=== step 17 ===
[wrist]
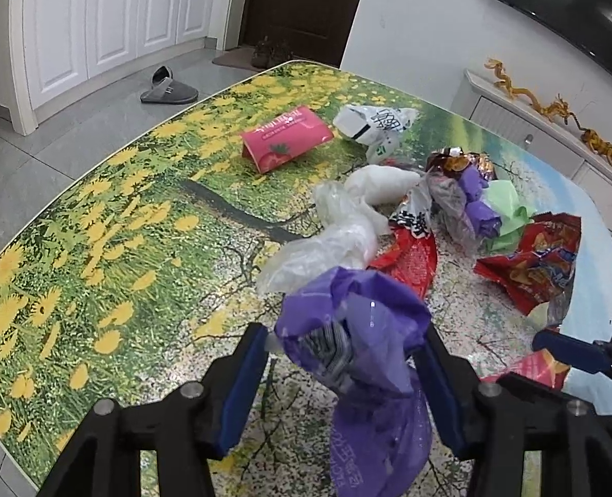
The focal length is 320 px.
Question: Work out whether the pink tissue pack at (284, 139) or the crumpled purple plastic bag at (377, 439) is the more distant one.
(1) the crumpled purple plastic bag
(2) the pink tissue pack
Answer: 2

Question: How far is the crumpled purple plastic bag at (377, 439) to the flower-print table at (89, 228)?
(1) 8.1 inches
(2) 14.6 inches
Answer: 1

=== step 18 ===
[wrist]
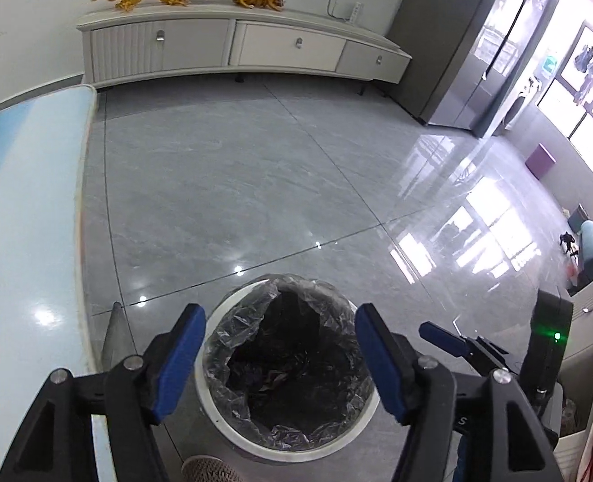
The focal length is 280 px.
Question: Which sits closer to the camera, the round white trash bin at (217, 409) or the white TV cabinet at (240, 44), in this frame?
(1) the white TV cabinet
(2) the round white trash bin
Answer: 2

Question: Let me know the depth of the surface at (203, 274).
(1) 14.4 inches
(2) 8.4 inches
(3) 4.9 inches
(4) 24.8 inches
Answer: 4

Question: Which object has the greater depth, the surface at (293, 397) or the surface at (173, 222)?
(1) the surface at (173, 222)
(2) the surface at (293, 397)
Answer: 1

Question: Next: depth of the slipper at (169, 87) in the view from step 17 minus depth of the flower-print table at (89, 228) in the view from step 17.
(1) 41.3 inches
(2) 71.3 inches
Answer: 1

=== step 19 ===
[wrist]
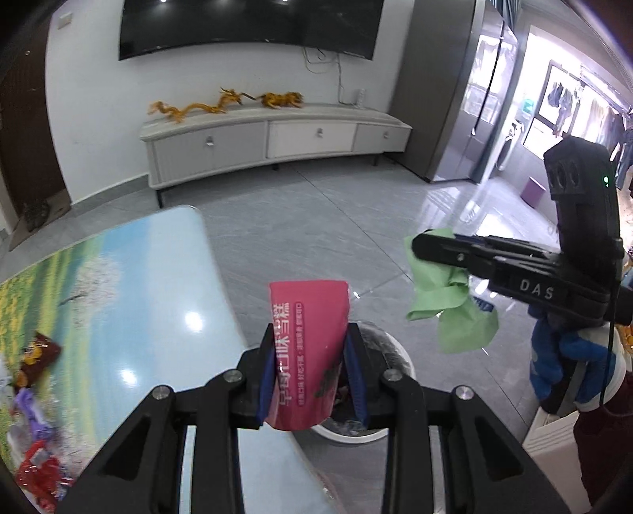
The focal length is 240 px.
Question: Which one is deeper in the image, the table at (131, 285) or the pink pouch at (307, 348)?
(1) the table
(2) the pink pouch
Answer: 1

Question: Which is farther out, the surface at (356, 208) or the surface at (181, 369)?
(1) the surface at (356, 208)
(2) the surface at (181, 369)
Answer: 1

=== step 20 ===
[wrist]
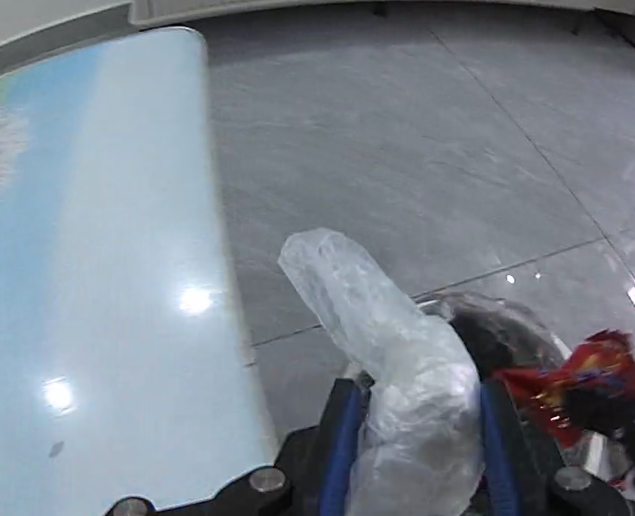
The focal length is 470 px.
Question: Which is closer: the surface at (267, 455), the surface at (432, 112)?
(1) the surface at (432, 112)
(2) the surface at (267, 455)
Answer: 2

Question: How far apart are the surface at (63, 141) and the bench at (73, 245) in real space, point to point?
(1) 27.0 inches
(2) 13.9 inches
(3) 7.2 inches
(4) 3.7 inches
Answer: 4

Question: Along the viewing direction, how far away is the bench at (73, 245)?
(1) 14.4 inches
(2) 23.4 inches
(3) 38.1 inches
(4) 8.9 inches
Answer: 4

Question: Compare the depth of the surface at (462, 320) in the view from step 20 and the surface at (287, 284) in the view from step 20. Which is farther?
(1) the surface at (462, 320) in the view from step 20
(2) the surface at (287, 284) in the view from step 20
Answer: 2

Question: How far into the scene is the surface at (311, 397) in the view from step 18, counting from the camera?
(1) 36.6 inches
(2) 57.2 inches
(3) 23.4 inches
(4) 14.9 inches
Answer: 4

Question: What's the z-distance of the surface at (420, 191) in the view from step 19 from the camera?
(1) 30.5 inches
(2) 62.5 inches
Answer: 2

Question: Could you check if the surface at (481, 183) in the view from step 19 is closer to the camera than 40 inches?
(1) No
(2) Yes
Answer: 1

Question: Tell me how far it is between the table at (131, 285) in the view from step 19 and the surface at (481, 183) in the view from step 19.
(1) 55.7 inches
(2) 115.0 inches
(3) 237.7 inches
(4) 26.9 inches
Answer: 2

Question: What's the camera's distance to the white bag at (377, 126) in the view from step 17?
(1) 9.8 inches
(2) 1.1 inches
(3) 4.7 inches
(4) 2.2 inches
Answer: 1

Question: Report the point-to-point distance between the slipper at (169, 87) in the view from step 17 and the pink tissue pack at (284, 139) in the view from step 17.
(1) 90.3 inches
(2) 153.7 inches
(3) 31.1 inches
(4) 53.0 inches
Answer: 4

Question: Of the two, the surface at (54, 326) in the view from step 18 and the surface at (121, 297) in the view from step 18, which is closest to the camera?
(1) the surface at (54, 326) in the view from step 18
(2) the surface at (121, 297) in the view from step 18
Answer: 1

